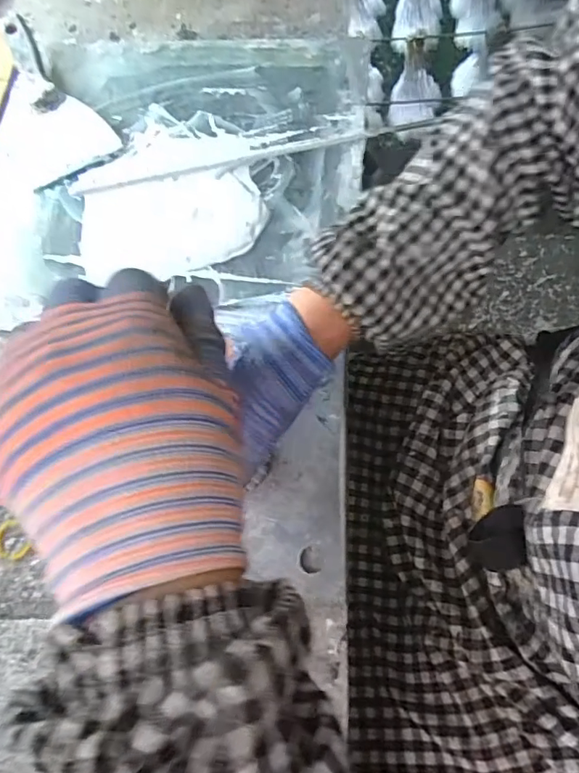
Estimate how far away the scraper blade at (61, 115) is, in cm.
52.0
